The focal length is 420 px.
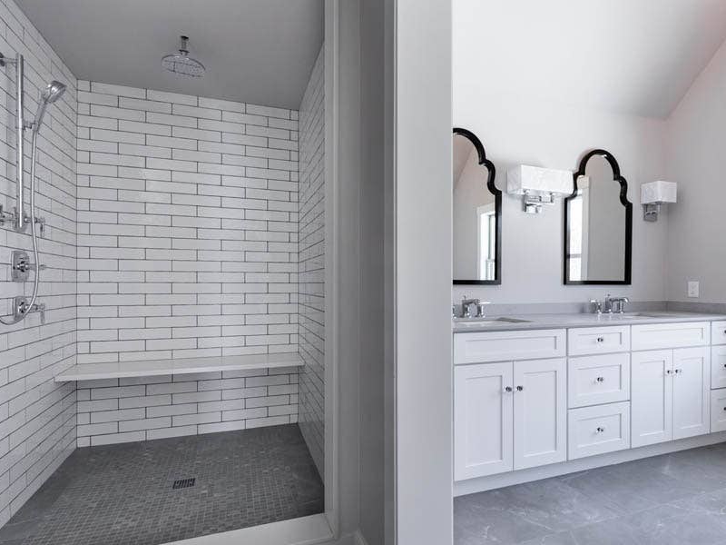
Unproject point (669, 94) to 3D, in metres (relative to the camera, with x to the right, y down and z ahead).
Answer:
(2.43, -1.41, 3.29)

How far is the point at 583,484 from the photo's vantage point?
2.37 meters

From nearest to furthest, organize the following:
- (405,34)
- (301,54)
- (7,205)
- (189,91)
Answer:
(405,34) < (7,205) < (301,54) < (189,91)

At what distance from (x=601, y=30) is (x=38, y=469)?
169 inches

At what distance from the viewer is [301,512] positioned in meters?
2.03

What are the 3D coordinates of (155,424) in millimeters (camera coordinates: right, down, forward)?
(-1427, 1048, 2954)

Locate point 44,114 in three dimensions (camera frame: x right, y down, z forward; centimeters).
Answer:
(-177, -88, 240)

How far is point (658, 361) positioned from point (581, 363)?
64cm

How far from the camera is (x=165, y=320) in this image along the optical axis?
3.00m

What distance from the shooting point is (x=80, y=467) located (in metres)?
2.52

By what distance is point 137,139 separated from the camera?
294 cm

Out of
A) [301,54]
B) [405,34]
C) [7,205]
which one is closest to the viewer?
[405,34]

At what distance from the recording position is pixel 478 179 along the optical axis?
117 inches

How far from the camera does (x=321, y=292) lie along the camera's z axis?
7.43 feet

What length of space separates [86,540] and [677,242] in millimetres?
4268

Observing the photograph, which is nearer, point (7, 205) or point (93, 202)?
point (7, 205)

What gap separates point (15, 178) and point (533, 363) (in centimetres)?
285

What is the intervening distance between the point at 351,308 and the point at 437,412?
2.03 ft

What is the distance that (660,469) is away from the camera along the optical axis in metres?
2.55

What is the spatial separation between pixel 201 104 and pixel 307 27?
1206 millimetres

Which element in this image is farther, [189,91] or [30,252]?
[189,91]

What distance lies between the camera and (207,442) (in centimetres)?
287

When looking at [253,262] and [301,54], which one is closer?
[301,54]
